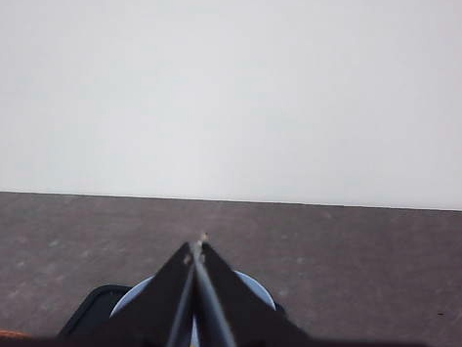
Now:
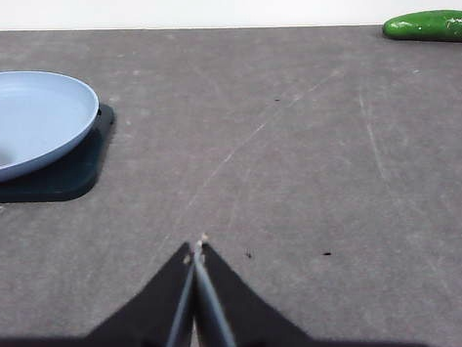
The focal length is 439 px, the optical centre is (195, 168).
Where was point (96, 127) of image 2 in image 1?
hidden
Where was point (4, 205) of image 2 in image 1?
out of view
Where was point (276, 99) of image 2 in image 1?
[440, 312]
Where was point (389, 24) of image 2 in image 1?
out of view
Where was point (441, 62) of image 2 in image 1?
out of view
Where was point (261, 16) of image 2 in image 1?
[417, 198]
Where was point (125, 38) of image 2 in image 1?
[286, 214]
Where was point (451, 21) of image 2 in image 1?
out of view
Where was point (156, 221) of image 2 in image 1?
out of view
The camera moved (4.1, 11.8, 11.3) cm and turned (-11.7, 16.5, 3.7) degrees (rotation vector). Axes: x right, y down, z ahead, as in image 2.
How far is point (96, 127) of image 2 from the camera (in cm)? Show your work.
Same point in image 1: hidden, so can't triangulate
Depth: about 43.7 cm
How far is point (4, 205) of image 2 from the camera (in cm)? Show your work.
Same point in image 1: out of view, so can't triangulate
Depth: about 34.4 cm
